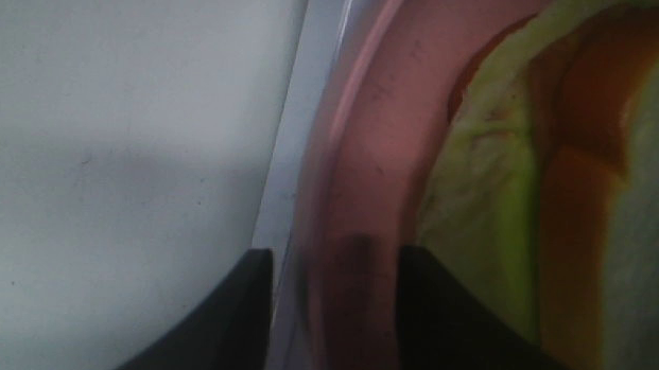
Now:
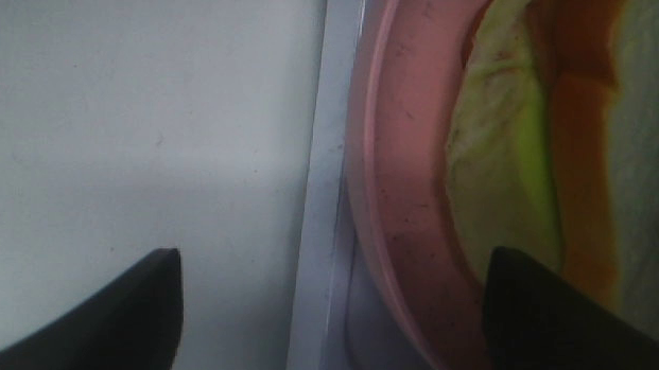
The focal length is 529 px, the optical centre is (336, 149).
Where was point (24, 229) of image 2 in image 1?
out of view
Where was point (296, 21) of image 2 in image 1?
[266, 38]
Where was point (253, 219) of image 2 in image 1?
[189, 259]
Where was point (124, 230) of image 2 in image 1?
[30, 261]
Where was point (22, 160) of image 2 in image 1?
out of view
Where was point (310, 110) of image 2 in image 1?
[271, 140]
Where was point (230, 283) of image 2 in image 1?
[154, 330]
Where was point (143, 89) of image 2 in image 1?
[72, 98]
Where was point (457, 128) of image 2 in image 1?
[433, 193]
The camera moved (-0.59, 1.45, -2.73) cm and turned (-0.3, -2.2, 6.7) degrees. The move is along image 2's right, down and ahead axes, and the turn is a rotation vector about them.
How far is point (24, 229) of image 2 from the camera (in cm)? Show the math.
Match in image 1: out of view, so can't triangulate
Estimated depth ≈ 18.5 cm
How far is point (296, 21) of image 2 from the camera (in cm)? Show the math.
Match in image 1: (266, 38)
Lens distortion: small
Without the rotation = (266, 38) rotated by (0.3, 2.2, -6.7) degrees = (274, 43)
Disparity in x = 274 - 296 = -22 px
Pixels from centre = 274 - 336 = -62 px
Depth = (focal length × move right - pixels from centre × move ahead) / disparity = (529 × (-0.59) - (-62) × (-2.73)) / (-22) = (-312.11 - 169.26) / (-22) = -481.37 / (-22) = 21.9 cm
